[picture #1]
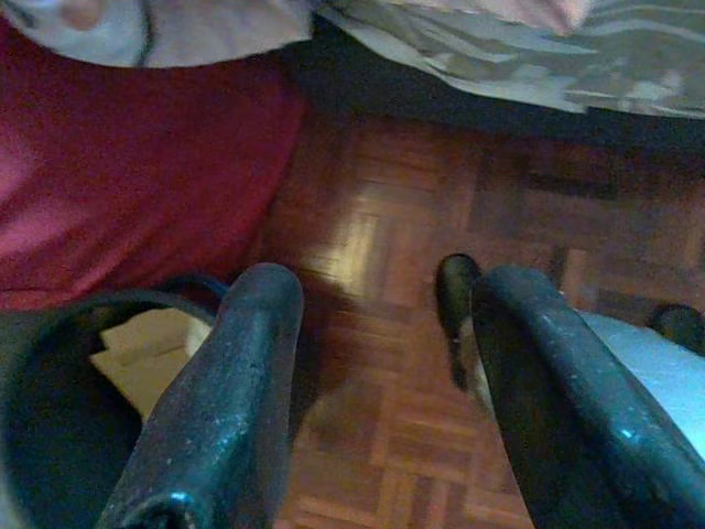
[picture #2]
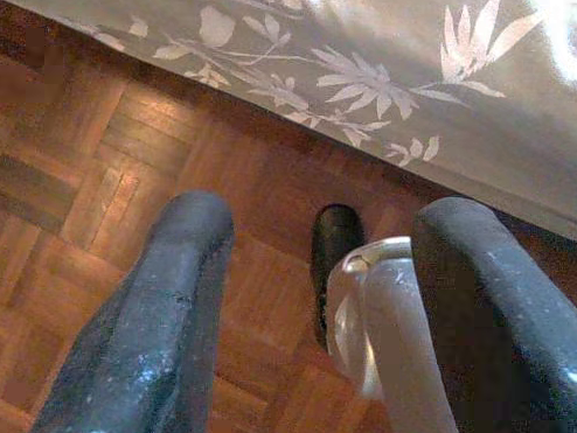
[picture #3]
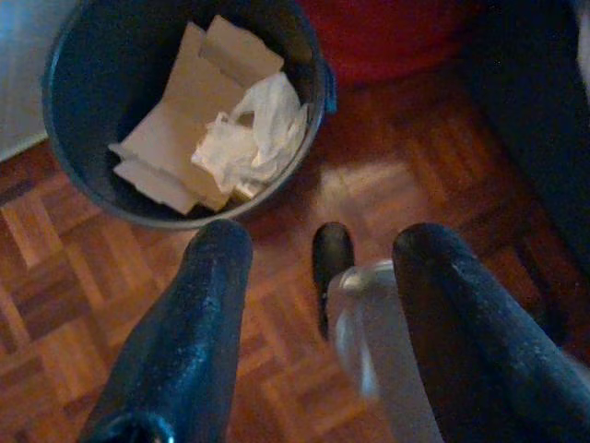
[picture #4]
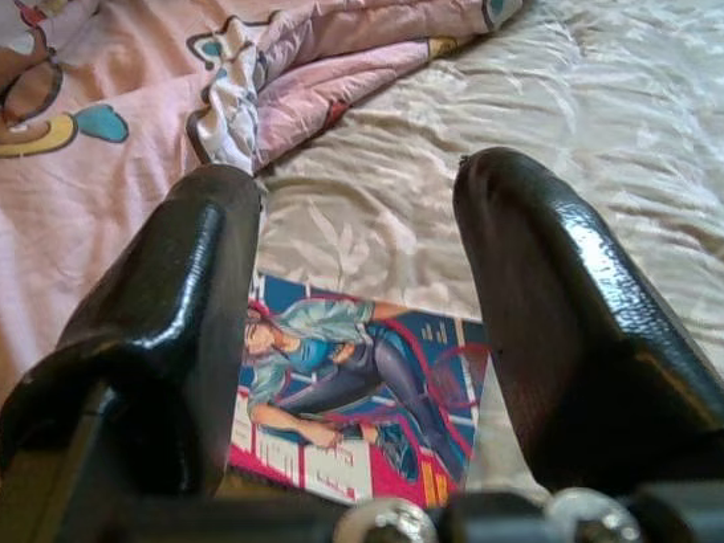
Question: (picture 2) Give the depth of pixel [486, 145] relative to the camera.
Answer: about 31.6 centimetres

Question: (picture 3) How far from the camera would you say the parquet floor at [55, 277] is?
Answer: about 66.2 centimetres

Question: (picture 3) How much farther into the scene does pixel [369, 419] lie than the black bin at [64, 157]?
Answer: about 22.3 centimetres

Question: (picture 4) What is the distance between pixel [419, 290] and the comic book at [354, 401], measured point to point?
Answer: about 11.9 centimetres

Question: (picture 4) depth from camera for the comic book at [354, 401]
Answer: about 35.7 centimetres

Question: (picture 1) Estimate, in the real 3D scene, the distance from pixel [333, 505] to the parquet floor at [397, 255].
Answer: about 40.9 centimetres

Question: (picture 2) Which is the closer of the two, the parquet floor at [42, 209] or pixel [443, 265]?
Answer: pixel [443, 265]

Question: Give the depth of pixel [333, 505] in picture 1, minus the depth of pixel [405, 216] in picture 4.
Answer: 21.0 centimetres

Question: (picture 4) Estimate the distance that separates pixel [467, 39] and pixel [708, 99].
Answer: about 30.5 centimetres

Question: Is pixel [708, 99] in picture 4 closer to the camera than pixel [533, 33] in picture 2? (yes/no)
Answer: no

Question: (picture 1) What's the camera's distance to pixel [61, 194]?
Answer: about 34.2 centimetres

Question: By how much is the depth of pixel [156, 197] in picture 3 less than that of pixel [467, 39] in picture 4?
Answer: 23.4 centimetres

